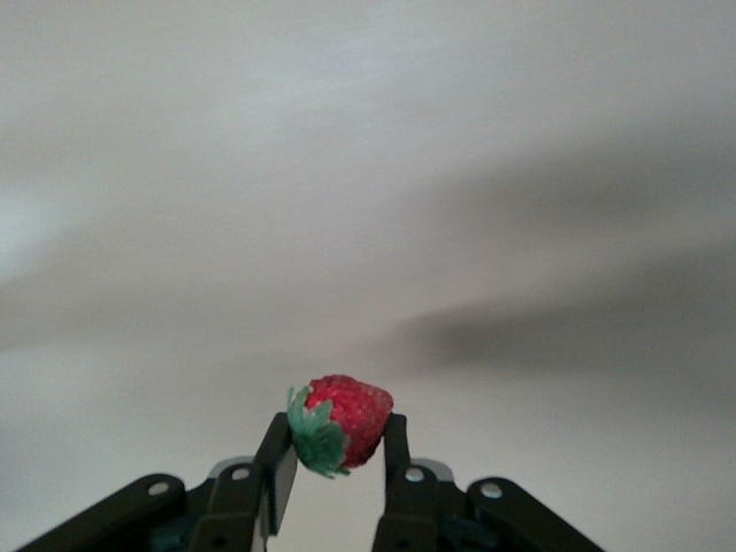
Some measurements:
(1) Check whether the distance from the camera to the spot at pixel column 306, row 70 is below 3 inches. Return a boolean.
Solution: False
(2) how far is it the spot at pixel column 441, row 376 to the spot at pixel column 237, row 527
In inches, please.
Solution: My estimate is 6.7 inches.
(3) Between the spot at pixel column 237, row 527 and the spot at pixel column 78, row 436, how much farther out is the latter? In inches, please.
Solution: Estimated 9.5 inches.
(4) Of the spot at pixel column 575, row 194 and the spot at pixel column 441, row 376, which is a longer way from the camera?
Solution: The spot at pixel column 441, row 376, it's more distant.
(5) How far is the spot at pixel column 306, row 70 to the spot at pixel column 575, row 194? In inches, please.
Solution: 5.5 inches or so.
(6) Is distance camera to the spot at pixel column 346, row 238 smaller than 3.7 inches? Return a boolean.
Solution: False
